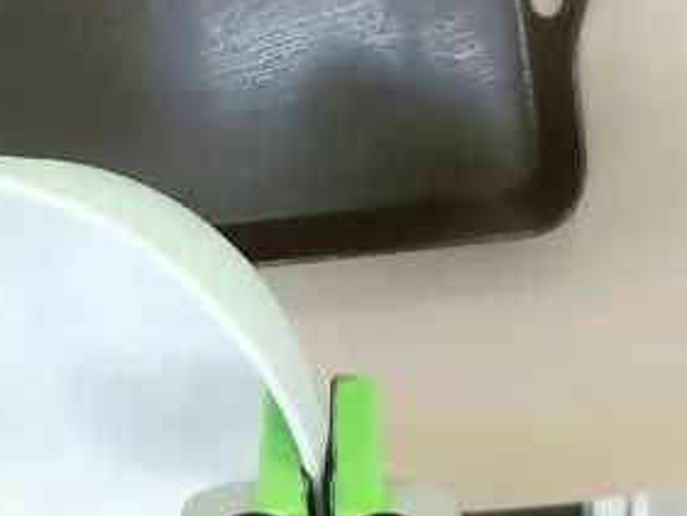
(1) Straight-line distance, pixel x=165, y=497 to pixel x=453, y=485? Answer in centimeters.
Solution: Around 34.0 cm
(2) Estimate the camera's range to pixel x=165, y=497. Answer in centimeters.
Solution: Around 17.3 cm
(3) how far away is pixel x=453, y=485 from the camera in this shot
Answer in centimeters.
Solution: Around 48.9 cm
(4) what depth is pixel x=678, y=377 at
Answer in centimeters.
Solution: Around 46.0 cm
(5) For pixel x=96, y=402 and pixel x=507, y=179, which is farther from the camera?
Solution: Pixel x=507, y=179
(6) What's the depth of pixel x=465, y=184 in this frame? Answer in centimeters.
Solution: Around 44.0 cm
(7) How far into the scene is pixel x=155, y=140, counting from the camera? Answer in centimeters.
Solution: Around 45.0 cm
